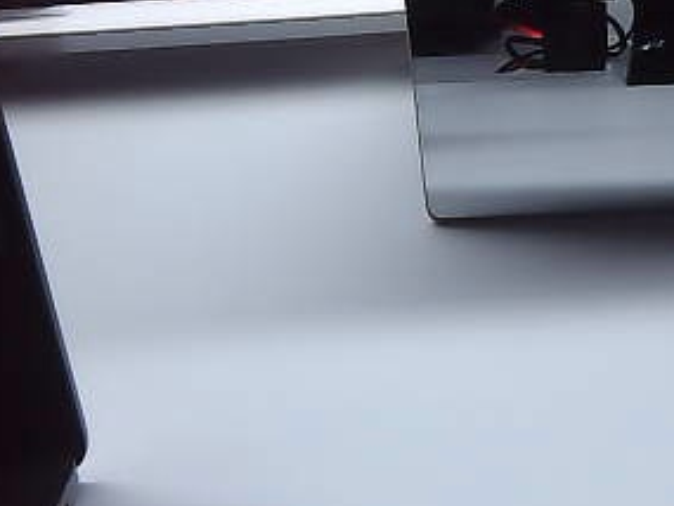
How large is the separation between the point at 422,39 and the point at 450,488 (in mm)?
180

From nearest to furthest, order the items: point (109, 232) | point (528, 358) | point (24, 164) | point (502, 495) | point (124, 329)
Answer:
point (502, 495) → point (528, 358) → point (124, 329) → point (109, 232) → point (24, 164)

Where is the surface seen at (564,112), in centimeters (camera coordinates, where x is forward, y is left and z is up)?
(41.7, -8.9, 5.6)

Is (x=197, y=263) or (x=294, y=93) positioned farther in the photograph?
(x=294, y=93)

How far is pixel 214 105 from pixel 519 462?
33.0 centimetres

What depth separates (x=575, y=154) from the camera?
1.390ft

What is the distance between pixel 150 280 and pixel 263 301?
0.176ft

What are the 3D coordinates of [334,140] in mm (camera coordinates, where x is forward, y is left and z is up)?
(534, 1, 56)

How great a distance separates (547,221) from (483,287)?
0.053 m

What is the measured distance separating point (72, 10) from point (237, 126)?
21.1 cm

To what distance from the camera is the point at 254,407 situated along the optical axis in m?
0.365

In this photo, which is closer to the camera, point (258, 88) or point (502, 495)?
point (502, 495)

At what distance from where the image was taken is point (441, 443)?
0.335 m

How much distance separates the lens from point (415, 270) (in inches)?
16.63

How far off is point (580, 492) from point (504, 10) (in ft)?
0.614

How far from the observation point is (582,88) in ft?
1.348

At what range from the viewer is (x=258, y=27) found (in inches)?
27.04

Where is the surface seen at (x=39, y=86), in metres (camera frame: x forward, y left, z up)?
(0.651, 0.170, 0.097)

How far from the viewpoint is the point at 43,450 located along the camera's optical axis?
0.335 metres

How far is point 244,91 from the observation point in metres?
0.604

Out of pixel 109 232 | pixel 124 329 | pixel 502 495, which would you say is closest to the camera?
pixel 502 495

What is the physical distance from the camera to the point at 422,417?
1.137 ft
